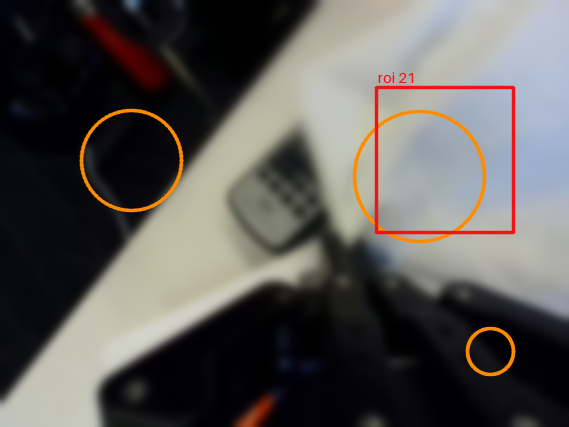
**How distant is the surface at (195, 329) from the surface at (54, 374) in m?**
0.200 metres

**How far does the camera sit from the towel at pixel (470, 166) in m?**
0.158 metres

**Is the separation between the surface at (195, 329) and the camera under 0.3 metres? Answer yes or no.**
yes

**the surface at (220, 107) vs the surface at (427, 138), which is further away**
the surface at (220, 107)

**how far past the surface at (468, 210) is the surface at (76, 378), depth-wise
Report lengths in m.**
0.084 metres

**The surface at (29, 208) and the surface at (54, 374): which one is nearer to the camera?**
the surface at (54, 374)

